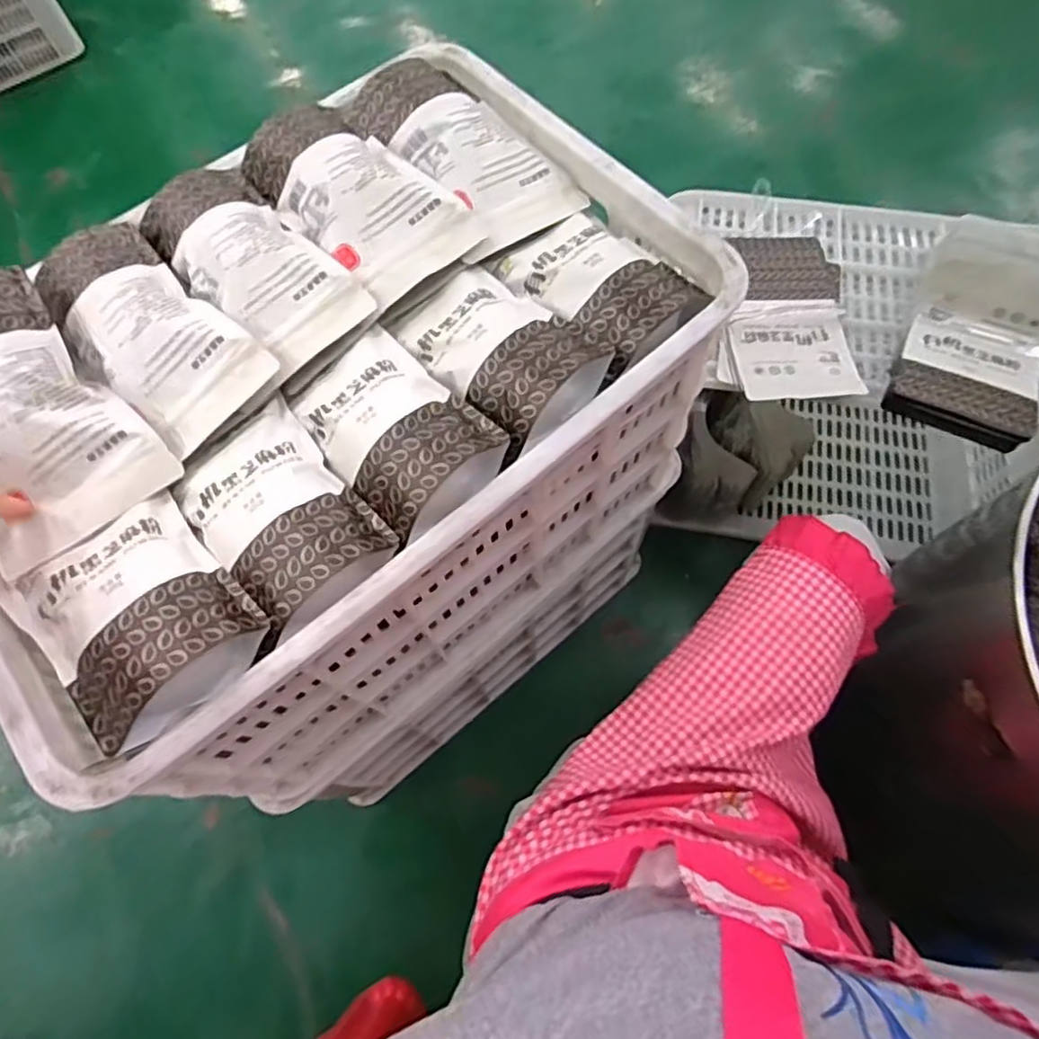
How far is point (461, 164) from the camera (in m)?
0.576
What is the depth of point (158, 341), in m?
0.499
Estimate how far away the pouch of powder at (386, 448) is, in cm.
48.6
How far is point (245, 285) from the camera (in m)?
0.525
